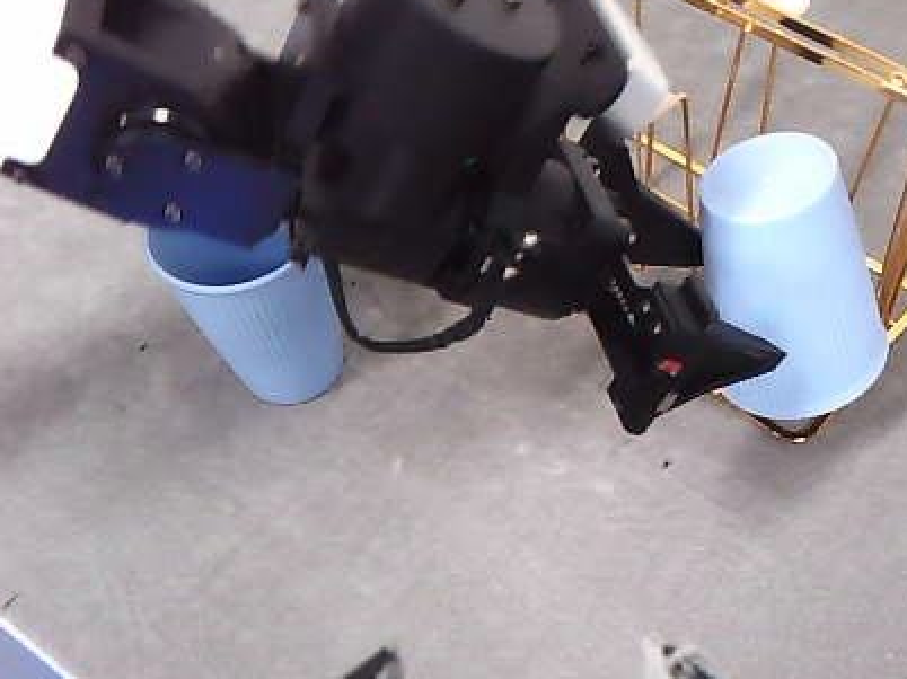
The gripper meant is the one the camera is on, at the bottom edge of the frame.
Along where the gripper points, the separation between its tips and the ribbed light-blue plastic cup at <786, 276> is 297 millimeters.
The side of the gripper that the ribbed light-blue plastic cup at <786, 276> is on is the right.
